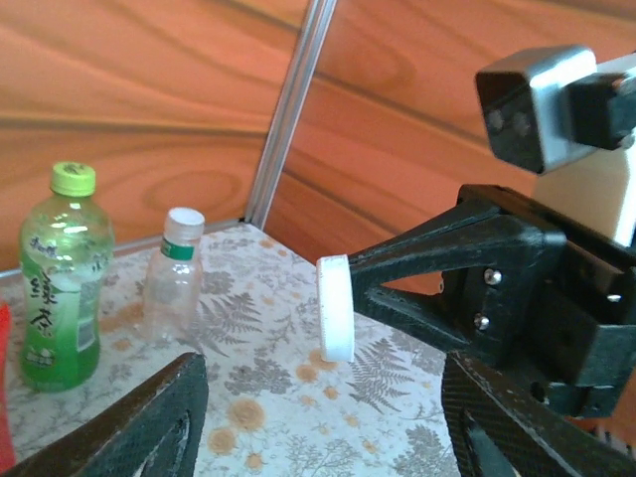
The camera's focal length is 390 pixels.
Figure out whether the small bottle near (175, 268) or the white cap near (332, 268) is nearer the camera.
A: the small bottle
B: the white cap
Answer: B
How long is the white cap near (332, 268) physically?
A: 6.0cm
B: 3.9cm
C: 2.5cm
D: 1.6cm
Answer: B
How far does the green bottle near (67, 238) lie from the point of view of this shot?
A: 43.2cm
B: 30.2cm
Answer: B
How much distance lies between the green bottle near (67, 238) and the small bottle near (175, 268), point to point?
A: 6.1cm
B: 13.4cm
Answer: B
gripper aperture needed for the white cap near (332, 268) in cm?
Answer: 1.2cm
For a 10cm opening, is the small bottle near (175, 268) narrow enough?
A: Yes
B: No
Answer: A
